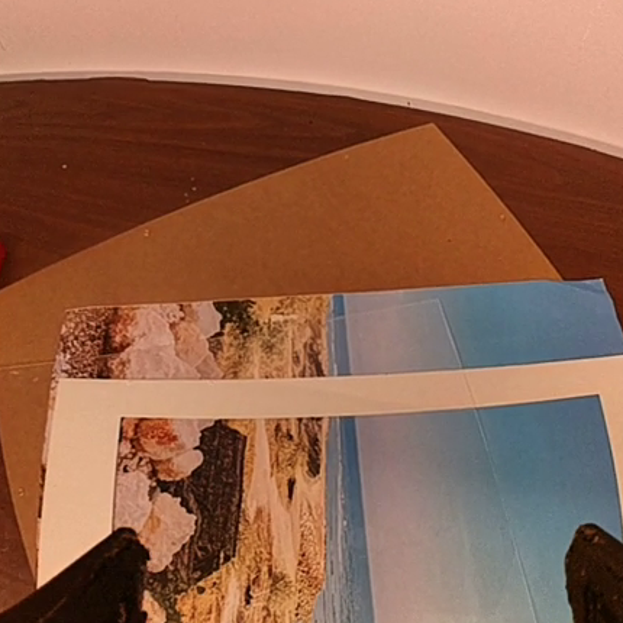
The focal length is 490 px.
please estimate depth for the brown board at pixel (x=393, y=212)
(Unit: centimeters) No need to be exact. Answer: 36
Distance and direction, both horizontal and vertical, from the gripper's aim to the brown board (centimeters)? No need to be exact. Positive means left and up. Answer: [-3, +0]
